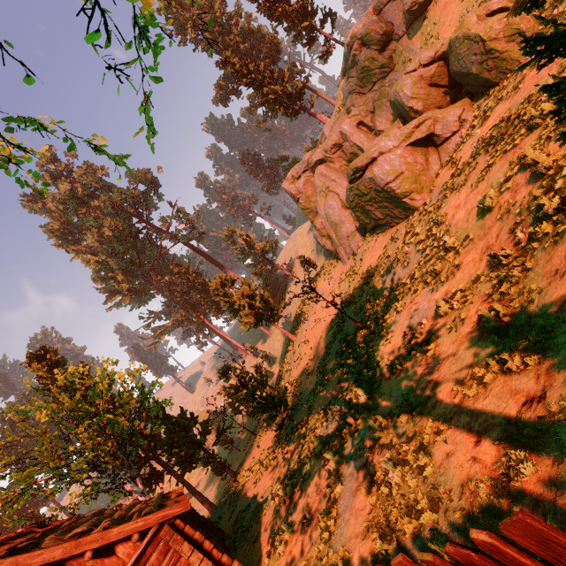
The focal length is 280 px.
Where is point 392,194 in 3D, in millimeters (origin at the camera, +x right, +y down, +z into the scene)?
(6862, -5584, 17781)

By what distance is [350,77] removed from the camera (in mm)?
28562

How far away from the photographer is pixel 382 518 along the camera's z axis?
6105 mm

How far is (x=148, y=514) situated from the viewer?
9070 mm

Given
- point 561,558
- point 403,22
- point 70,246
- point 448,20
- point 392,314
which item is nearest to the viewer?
point 561,558

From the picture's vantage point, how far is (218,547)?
1198 cm

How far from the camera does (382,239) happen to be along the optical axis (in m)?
21.1

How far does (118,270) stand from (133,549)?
60930 mm

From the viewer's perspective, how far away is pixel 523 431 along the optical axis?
4602 mm

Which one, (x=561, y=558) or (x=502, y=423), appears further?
(x=502, y=423)

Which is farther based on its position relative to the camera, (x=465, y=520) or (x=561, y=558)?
(x=465, y=520)

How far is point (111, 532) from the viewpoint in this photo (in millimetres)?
8219

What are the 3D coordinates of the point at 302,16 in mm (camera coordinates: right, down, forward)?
(2223, -31181, 33094)

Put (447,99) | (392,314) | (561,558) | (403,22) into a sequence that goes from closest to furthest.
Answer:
(561,558), (392,314), (447,99), (403,22)

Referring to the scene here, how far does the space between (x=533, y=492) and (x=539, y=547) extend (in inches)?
87.2

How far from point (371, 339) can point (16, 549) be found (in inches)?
542

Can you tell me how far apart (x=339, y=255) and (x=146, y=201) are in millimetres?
49093

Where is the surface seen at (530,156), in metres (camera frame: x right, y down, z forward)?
(7.30, -3.72, 8.36)

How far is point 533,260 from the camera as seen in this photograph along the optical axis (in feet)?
22.7

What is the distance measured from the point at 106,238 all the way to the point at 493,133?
206ft

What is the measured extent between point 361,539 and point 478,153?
50.8 ft

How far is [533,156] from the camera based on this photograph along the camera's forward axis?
781 cm
